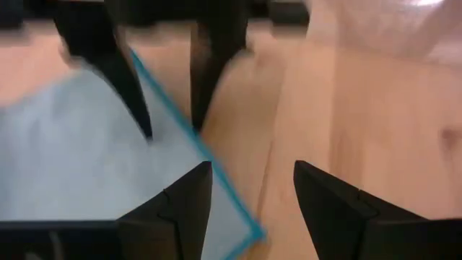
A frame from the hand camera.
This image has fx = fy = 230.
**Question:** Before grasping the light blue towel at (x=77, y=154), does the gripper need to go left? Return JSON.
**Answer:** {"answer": true}

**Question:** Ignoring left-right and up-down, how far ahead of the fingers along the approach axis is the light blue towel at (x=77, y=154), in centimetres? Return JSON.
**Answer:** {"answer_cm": 6}

